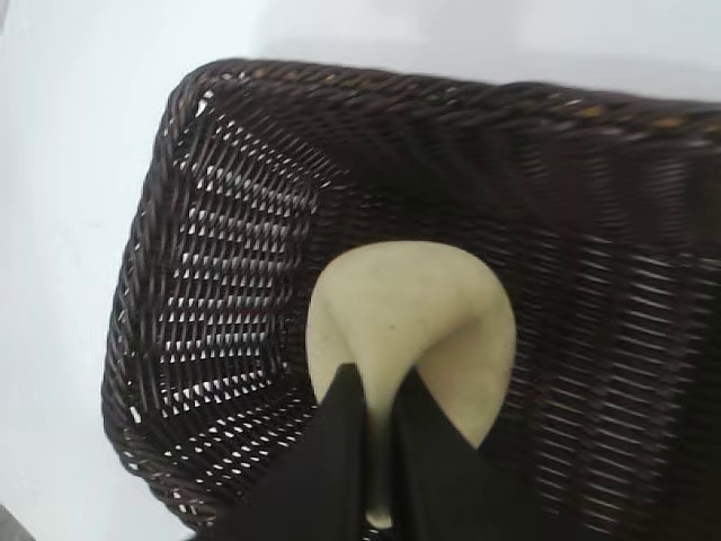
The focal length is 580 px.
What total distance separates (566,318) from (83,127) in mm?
399

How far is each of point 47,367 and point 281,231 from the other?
24.0cm

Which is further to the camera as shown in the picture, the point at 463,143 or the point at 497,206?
the point at 497,206

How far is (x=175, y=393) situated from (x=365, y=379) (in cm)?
21.0

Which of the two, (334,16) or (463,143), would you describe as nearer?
(463,143)

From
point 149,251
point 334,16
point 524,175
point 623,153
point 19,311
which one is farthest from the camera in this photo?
point 19,311

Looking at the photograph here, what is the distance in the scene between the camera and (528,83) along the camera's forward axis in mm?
181

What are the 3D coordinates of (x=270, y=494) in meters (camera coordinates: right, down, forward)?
(-0.012, 0.030, 0.074)

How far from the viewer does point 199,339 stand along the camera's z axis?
29.8 cm

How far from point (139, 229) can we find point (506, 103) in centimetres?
18.2

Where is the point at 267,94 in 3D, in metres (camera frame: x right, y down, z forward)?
(-0.041, -0.069, 0.244)

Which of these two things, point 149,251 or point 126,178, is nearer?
point 149,251

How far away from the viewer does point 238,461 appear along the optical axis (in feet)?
0.846

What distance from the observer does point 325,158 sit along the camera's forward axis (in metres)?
0.309

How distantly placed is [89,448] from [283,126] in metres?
0.271

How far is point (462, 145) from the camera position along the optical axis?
0.689 feet

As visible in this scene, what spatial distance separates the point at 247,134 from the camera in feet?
0.949

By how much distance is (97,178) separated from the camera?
445 millimetres

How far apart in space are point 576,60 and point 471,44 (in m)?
0.056

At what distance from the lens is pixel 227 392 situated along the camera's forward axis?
0.301m

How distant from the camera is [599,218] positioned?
236 millimetres

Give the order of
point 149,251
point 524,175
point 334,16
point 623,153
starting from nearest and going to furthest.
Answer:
point 623,153 → point 524,175 → point 149,251 → point 334,16

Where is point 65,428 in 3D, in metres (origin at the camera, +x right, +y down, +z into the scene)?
(-0.211, 0.121, 0.413)
